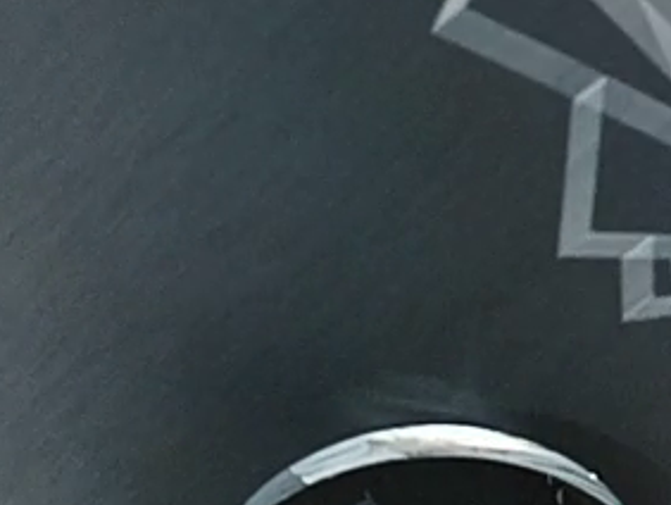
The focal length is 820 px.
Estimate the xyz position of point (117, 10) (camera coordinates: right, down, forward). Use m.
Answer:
(-0.025, -0.027, 0.088)

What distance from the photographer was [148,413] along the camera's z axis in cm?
9.5

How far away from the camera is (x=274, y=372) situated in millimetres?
93

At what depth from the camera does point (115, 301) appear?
0.093 m

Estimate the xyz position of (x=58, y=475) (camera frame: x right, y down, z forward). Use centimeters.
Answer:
(-3.5, 2.8, 9.7)

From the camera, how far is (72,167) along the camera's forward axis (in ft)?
0.299

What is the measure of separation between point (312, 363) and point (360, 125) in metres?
0.027

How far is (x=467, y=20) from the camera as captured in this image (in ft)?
0.283

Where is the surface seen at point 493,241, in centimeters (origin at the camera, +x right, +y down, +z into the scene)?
(1.7, -0.1, 9.0)

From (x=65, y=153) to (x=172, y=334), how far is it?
0.079 feet

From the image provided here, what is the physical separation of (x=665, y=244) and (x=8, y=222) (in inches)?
3.02

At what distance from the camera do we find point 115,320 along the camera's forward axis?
0.307ft

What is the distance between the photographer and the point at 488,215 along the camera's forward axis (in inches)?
3.51

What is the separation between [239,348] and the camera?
9.3 centimetres

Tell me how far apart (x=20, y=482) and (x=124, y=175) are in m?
0.042

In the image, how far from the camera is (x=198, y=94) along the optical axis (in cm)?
8.9

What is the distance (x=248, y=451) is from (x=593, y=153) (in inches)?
2.07

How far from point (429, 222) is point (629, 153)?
24 mm
